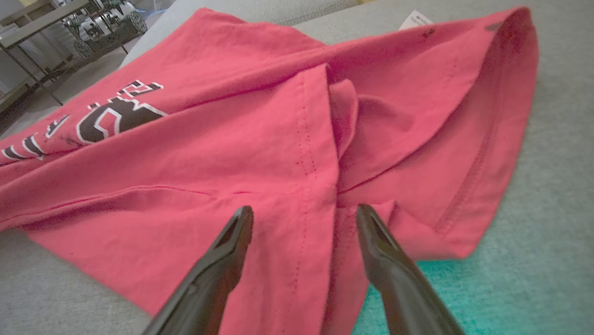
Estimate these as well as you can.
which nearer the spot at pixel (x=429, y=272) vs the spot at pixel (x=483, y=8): the spot at pixel (x=429, y=272)
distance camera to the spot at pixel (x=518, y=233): 93 millimetres
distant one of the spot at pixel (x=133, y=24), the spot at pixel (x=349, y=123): the spot at pixel (x=133, y=24)
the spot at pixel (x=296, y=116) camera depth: 127 millimetres
